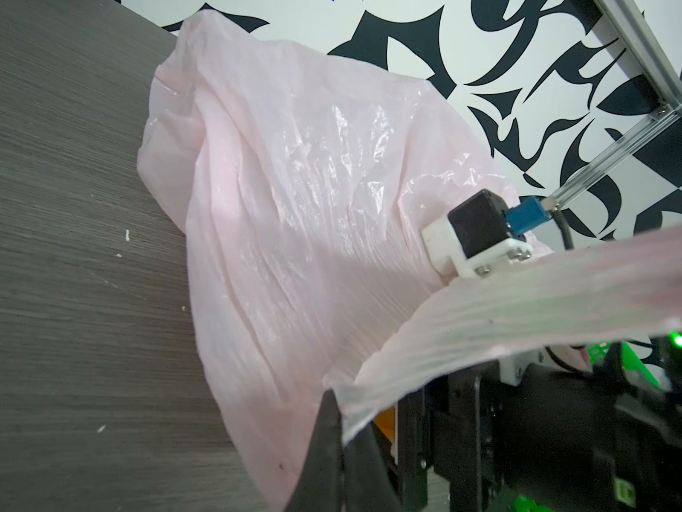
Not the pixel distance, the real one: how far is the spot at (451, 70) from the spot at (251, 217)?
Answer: 0.609 meters
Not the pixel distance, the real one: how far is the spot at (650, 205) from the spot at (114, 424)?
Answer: 1.264 meters
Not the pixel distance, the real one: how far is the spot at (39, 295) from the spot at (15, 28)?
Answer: 0.281 meters
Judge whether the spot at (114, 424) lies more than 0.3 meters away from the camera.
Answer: no
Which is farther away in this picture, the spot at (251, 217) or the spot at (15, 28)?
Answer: the spot at (15, 28)
